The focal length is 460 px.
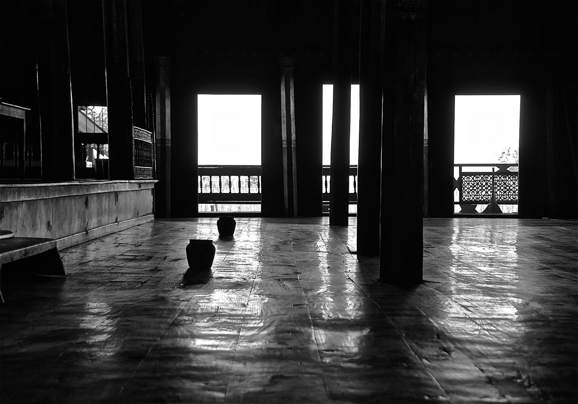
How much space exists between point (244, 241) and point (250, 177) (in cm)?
611

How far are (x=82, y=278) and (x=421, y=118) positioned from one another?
2.80 m

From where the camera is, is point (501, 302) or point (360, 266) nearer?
point (501, 302)

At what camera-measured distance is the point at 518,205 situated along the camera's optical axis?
1066cm

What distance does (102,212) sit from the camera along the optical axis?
6.28 m

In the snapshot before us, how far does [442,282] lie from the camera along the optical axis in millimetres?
3445

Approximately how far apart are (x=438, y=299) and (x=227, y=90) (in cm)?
834

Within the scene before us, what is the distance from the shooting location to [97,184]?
5938mm

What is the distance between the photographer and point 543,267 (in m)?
4.09

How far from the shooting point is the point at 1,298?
108 inches

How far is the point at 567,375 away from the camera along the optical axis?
1.75 m

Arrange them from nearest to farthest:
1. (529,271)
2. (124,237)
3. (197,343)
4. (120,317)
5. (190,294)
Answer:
1. (197,343)
2. (120,317)
3. (190,294)
4. (529,271)
5. (124,237)

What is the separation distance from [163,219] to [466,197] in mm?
7425

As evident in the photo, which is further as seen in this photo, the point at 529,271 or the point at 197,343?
the point at 529,271

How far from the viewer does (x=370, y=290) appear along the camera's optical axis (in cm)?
317

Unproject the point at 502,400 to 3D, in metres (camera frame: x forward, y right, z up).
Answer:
(1.53, 0.71, -0.66)

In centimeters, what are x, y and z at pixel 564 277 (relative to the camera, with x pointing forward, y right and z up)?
(365, 218, -60)

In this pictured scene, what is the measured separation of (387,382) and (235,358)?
61 centimetres

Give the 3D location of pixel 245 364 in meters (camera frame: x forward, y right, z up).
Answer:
(1.83, -0.17, -0.65)

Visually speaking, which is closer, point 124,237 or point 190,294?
point 190,294

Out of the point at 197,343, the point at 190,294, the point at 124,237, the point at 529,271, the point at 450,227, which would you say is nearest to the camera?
the point at 197,343

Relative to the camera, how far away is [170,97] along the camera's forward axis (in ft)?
33.2

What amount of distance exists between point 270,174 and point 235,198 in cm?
188
